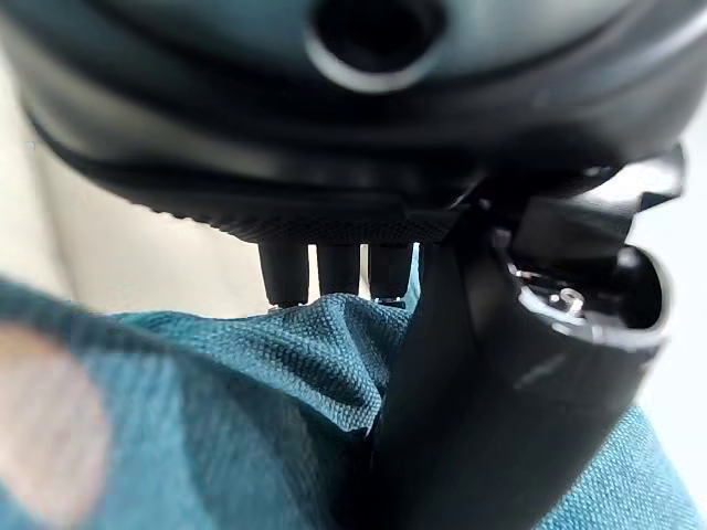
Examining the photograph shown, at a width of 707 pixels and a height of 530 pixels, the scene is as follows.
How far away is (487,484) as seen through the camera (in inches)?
2.61

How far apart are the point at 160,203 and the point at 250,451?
5.5cm

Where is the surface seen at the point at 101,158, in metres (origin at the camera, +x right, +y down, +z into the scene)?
(-0.048, -0.021, 0.060)

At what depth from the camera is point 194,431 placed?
65mm

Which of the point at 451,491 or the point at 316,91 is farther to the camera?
the point at 451,491

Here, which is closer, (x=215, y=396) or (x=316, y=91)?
(x=316, y=91)

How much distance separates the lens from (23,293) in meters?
0.064

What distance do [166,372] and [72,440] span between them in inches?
0.53

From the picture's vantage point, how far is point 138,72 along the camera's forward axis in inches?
1.82

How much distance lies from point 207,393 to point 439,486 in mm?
53

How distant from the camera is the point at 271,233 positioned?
0.084 metres

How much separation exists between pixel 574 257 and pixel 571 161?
0.055ft

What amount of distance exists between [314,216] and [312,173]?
0.012 meters

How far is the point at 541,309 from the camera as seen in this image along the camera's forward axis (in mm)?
54

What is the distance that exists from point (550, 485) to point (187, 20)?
0.094 meters

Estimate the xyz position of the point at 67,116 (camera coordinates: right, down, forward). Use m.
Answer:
(-0.049, -0.026, 0.054)

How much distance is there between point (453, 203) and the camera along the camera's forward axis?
67 mm

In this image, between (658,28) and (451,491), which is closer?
(658,28)

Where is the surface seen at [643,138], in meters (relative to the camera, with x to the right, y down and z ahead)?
(0.044, -0.022, 0.054)

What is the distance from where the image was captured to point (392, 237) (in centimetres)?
8.3

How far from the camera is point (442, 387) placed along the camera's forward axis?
0.066 m
